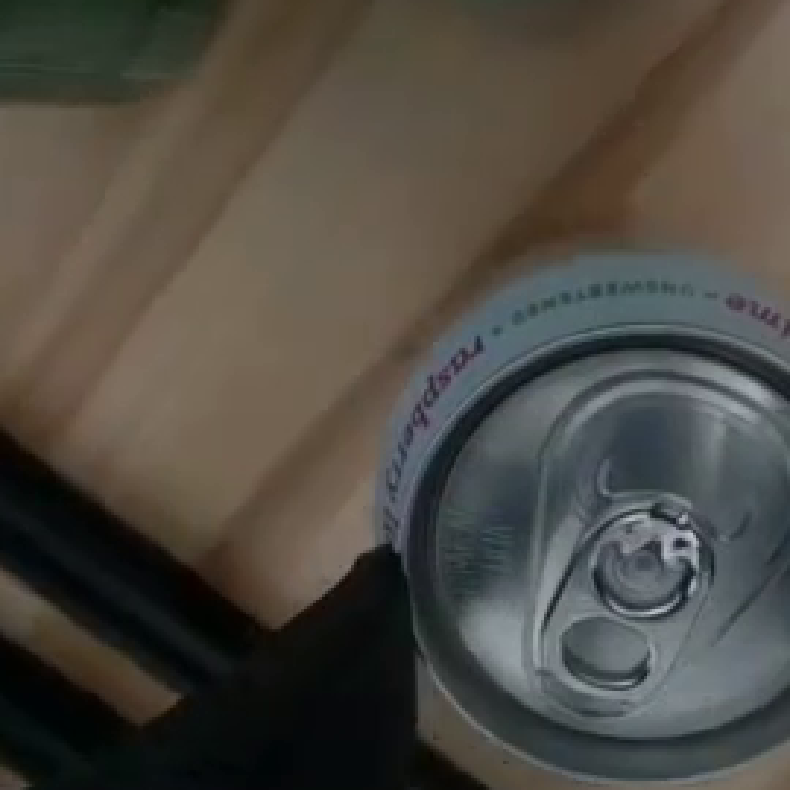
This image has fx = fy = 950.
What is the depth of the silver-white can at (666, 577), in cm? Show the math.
Real size ≈ 5.9 cm
Opposite edges: (555, 266), (733, 765)
Size in pixels = √((733 − 555)² + (765 − 266)²) = 530 px
Depth = focal length × real size / size in pixels = 950 × 5.9 / 530 = 10.6 cm
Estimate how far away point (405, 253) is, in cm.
23.2
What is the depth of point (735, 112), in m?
0.217
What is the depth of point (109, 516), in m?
0.257
